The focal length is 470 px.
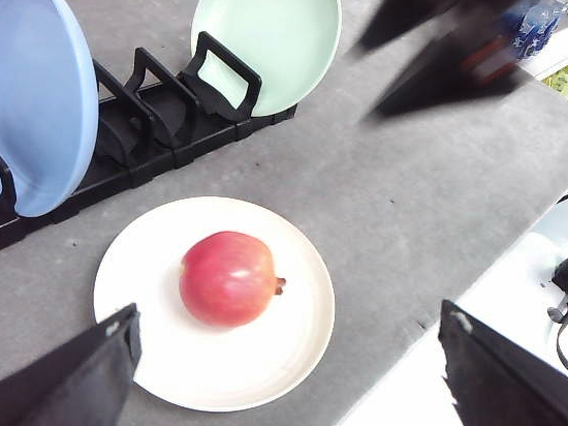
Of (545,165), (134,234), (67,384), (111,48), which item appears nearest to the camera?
(67,384)

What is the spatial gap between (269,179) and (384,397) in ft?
0.850

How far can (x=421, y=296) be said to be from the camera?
0.486 m

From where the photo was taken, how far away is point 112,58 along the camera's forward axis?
0.611 metres

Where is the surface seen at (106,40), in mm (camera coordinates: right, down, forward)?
(-237, -231, 631)

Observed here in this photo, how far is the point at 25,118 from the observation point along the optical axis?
0.422 meters

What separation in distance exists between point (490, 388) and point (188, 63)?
625 millimetres

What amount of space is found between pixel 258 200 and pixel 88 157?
0.661 feet

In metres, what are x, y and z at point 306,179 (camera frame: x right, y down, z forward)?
(0.026, -0.040, 0.554)

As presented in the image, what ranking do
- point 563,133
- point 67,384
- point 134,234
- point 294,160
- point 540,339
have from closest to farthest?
point 67,384
point 134,234
point 540,339
point 294,160
point 563,133

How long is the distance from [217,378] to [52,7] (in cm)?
31.2

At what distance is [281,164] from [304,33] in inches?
6.26

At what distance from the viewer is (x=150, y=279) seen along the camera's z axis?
16.38 inches

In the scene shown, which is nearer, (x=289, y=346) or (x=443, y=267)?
(x=289, y=346)

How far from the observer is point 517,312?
0.502 m

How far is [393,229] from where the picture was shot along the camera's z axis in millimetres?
537

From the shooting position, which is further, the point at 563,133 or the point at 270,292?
the point at 563,133

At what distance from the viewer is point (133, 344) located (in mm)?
116

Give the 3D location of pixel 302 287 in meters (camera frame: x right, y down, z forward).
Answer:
(0.017, 0.071, 0.443)

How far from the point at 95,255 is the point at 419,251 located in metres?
0.336

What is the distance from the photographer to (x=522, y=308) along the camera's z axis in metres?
0.506

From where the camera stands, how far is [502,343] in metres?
0.102

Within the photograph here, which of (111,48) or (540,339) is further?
(111,48)
